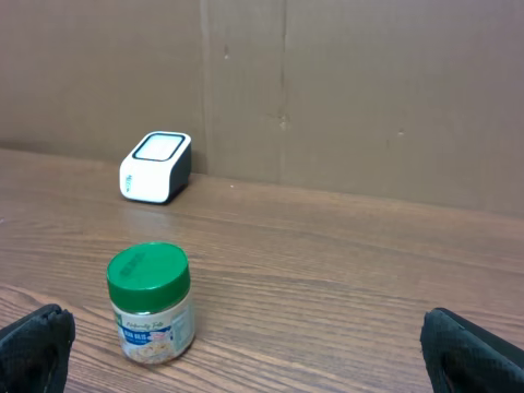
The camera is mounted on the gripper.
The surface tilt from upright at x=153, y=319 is 1°.
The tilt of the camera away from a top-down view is 65°.
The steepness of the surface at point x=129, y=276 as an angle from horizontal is 1°.
